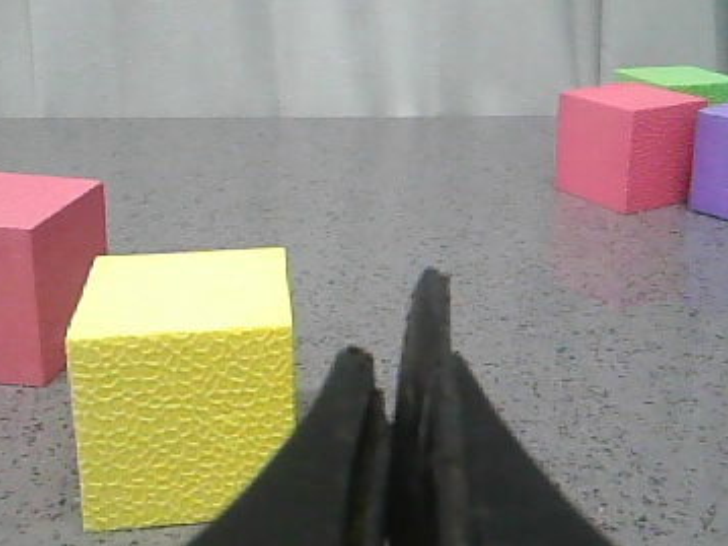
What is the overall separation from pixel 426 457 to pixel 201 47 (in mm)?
707

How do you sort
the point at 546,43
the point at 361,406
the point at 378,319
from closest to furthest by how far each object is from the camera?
the point at 361,406 → the point at 378,319 → the point at 546,43

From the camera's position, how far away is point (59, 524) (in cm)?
29.4

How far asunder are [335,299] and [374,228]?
3.91 inches

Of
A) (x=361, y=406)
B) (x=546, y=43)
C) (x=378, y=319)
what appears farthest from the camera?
(x=546, y=43)

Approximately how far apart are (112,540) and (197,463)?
0.031 m

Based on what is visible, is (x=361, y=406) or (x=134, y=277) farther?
(x=134, y=277)

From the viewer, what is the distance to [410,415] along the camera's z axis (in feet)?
0.384

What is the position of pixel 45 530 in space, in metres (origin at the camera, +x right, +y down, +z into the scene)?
(-0.089, 0.072, 0.292)

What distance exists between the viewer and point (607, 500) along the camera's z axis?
0.988 feet

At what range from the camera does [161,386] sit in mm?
277

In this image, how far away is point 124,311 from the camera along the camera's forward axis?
284mm

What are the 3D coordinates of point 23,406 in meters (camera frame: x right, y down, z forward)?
(-0.118, 0.046, 0.358)

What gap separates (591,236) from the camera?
52.0 cm

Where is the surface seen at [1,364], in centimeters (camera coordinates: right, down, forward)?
(-13.0, 3.2, 37.0)

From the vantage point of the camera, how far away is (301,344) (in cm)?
40.2

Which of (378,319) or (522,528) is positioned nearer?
(522,528)

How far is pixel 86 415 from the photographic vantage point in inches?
10.89

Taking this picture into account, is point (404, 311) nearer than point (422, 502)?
No

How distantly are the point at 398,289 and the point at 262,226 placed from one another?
0.117 m

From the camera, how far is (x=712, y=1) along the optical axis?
0.765 metres

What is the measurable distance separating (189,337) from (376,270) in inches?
8.30

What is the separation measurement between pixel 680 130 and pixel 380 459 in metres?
0.486
